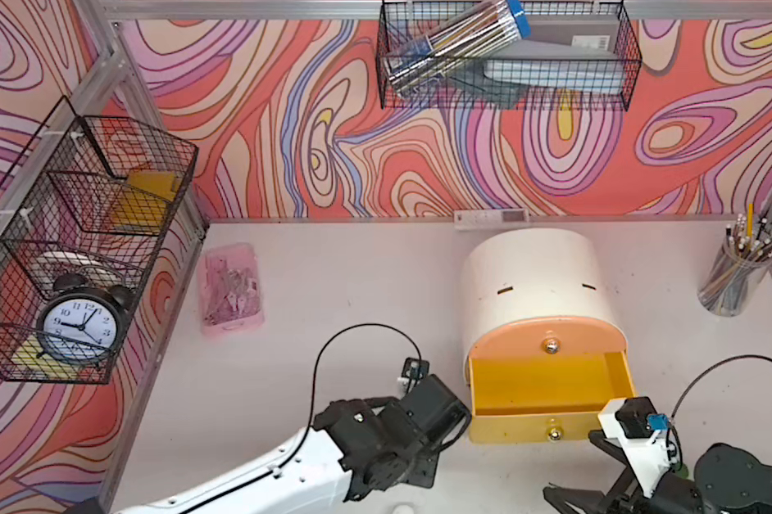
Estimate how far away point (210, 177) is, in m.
1.179
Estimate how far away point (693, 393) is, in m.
0.567
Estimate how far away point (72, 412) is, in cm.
87.4
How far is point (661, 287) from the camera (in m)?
1.113
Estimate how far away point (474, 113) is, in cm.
108.8
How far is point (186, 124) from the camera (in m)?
1.087
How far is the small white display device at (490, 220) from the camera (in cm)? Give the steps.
Real size: about 15.6 cm
Edge pixels: (452, 221), (529, 218)
Apparent size = sqrt((529 - 452)^2 + (221 - 218)^2) = 77 px
Focal length: about 600 px
Distance from the camera = focal length * real size / apparent size = 600 * 15.6 / 77 = 121.6 cm
